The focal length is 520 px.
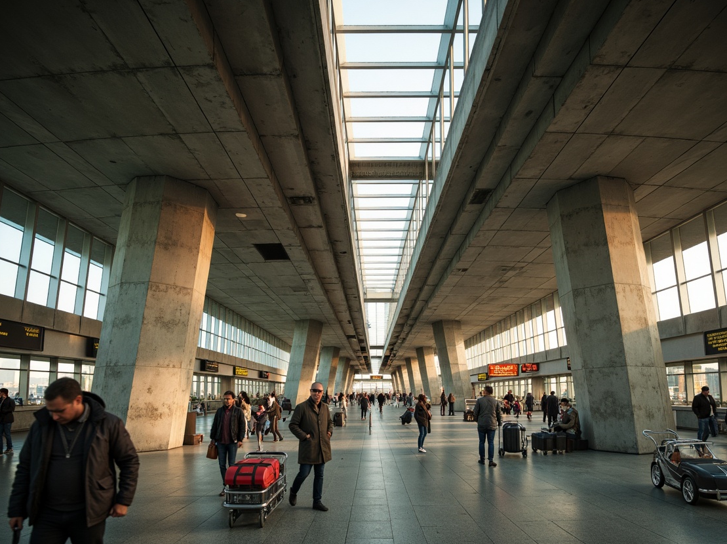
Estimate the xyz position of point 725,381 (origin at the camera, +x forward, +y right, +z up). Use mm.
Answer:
(19649, 13707, -4133)

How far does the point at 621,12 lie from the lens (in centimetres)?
828

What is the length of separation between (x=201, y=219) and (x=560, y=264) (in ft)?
35.6

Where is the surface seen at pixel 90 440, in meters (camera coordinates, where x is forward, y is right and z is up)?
(3.54, -1.85, -1.14)

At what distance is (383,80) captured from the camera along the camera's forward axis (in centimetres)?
1722

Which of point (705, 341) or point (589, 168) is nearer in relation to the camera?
point (589, 168)

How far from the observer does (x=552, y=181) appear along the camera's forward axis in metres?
15.2

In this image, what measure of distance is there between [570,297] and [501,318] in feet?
108

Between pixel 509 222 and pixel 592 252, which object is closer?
pixel 592 252

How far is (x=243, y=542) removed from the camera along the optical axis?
5830 millimetres

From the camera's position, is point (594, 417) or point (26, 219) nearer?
point (594, 417)

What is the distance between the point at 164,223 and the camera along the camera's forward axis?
48.2 feet

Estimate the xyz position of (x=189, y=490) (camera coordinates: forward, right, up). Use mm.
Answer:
(8885, -2955, -3721)

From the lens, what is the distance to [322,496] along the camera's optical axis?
856 centimetres

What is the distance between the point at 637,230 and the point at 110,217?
58.6 feet

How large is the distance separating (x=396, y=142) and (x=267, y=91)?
1090 cm

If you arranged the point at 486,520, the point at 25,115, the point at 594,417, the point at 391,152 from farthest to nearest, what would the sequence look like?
the point at 391,152 → the point at 594,417 → the point at 25,115 → the point at 486,520

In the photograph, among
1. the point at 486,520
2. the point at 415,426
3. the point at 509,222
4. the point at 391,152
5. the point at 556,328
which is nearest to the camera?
the point at 486,520

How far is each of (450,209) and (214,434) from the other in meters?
13.0

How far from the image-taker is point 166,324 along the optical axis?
1441 cm

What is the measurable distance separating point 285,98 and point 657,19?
7.11 m

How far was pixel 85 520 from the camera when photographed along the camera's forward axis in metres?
3.44

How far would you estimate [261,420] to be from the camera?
17.8 meters
